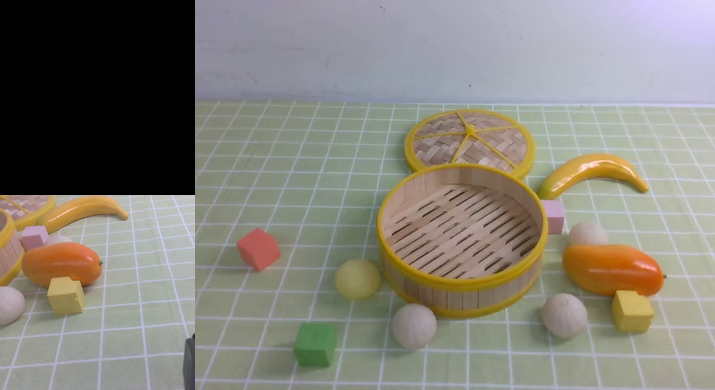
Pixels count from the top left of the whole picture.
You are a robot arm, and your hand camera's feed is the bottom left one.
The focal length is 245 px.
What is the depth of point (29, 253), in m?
0.336
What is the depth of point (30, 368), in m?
0.258
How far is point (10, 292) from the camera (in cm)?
30.3
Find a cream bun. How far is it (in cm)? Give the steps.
Pixel: (2, 305)
Edges: (1, 286), (3, 324)
Size in the image = sqrt((3 - 1)^2 + (324 - 286)^2) = 38 px
Physical size ≈ 4.8 cm
Distance = focal length * physical size / size in the image = 245 * 4.8 / 38 = 30.9 cm
